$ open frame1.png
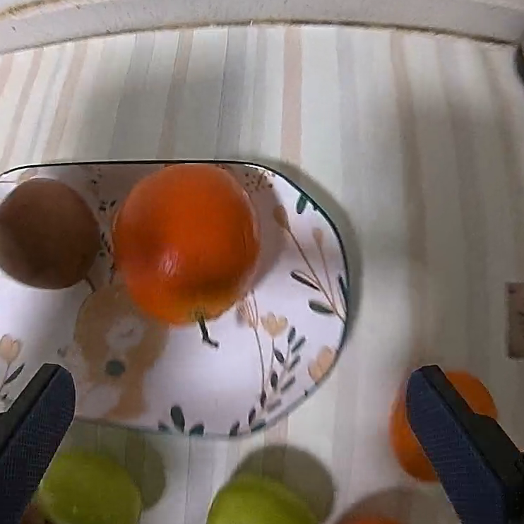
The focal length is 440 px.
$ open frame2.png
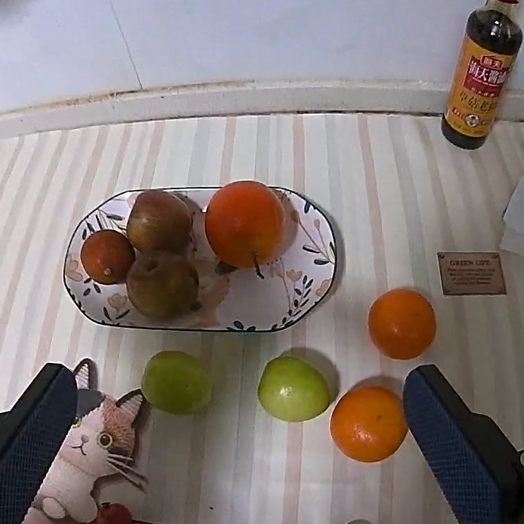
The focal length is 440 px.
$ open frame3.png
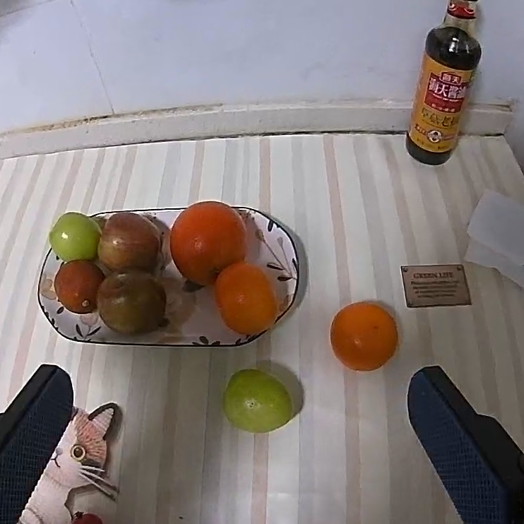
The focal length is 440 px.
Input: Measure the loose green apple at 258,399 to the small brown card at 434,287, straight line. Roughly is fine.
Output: Just about 220 mm.
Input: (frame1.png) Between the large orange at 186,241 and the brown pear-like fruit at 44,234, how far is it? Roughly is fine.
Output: Roughly 84 mm.
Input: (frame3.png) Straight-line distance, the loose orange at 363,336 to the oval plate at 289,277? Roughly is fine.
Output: The distance is about 96 mm.
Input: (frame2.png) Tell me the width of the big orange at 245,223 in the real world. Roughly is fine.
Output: 80 mm wide.
